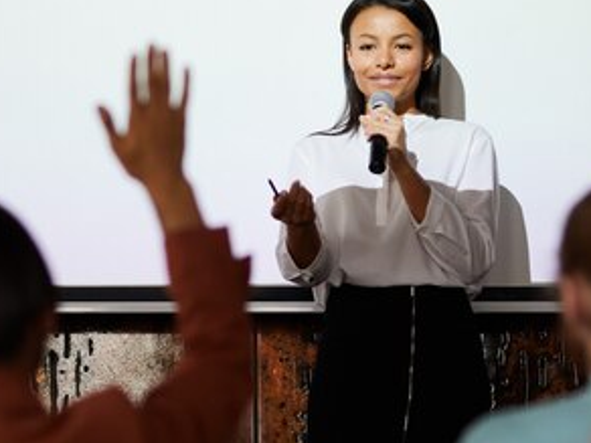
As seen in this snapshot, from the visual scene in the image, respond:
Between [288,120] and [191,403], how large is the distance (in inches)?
86.3

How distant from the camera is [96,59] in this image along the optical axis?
360 centimetres

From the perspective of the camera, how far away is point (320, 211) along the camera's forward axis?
3.35 m

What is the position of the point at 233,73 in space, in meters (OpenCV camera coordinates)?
(-0.15, -0.35, 3.56)

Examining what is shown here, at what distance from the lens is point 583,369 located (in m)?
3.61

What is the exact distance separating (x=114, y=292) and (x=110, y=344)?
167 mm

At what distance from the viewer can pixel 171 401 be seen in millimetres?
1392

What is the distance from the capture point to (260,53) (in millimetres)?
3566

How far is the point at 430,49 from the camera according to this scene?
132 inches

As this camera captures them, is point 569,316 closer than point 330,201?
Yes

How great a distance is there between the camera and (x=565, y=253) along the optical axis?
4.88 ft

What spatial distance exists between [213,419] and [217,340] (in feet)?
0.24

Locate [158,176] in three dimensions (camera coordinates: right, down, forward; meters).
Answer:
(-0.13, -0.04, 1.44)

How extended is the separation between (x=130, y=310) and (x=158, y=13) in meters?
0.72

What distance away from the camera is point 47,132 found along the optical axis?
360cm

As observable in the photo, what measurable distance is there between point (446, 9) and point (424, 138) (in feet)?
1.14

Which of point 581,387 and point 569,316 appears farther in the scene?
point 581,387

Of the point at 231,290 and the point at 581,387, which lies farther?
the point at 581,387

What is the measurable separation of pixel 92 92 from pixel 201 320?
226 cm

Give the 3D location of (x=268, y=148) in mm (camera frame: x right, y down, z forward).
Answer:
(-65, -172, 3544)

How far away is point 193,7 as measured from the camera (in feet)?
11.8
